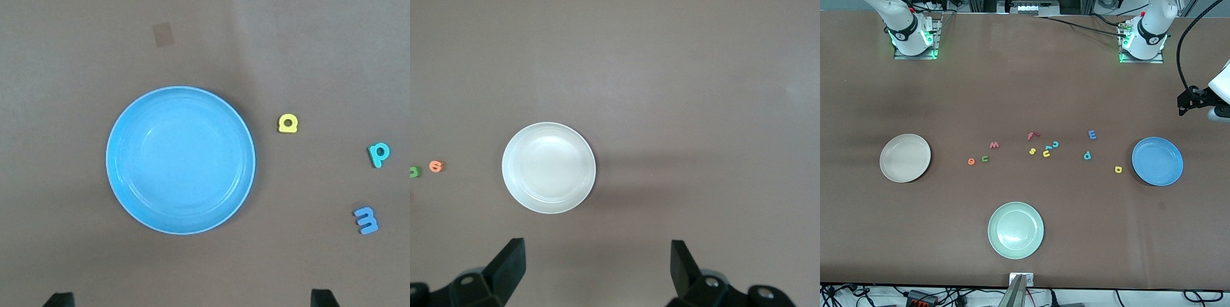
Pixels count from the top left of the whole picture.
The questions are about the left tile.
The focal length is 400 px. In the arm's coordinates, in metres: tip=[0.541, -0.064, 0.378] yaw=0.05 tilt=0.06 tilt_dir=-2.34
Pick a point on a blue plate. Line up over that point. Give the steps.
Blue plate: at (182, 160)
Spot straight below the gripper: (224, 158)
Offset right in the image ≈ -0.058 m
Offset up in the image ≈ -0.003 m
Image right, in the arm's axes = (cos(yaw), sin(yaw)) = (cos(0.05), sin(0.05)) = (0.999, 0.050)
Image up, in the arm's axes = (-sin(yaw), cos(yaw)) = (-0.050, 0.999)
Move = offset right × image right + offset up × image up = -0.058 × (0.999, 0.050) + (-0.003) × (-0.050, 0.999) = (-0.058, -0.006) m
Goal = tip + move = (0.541, -0.064) + (-0.058, -0.006) = (0.483, -0.070) m
Distance to move = √((-0.058)² + (-0.006)²) = 0.058 m
Lined up before moving (within 0.02 m)? 0.058 ≥ 0.02, so no
